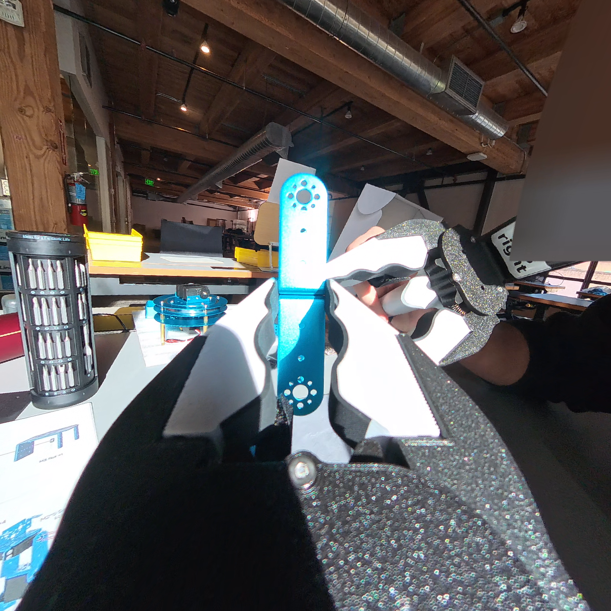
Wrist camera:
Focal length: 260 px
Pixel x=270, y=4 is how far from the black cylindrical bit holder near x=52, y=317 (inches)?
around 129.3 in

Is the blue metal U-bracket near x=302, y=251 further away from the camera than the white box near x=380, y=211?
no

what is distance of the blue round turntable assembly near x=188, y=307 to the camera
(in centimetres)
around 42.1 cm

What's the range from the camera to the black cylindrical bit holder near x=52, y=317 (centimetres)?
around 25.5 cm

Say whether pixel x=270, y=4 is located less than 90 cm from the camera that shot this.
no

